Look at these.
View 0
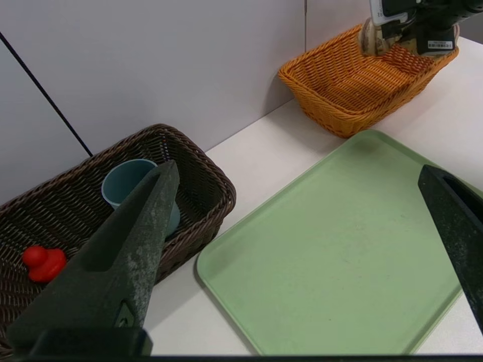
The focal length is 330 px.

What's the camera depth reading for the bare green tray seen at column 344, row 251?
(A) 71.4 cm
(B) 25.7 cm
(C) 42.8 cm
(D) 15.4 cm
C
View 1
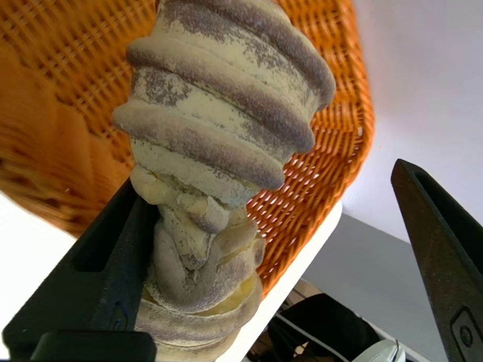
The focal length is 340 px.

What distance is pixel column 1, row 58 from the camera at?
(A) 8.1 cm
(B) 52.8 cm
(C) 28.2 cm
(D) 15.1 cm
D
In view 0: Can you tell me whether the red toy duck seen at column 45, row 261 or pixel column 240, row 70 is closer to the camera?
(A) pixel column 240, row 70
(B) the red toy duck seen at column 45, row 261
B
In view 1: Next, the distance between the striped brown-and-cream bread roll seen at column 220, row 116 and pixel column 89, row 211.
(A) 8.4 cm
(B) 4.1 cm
A
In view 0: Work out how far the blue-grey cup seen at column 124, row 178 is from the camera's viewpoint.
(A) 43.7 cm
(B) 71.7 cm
A
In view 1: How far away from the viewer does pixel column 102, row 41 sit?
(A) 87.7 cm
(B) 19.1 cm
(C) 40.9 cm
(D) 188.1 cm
B
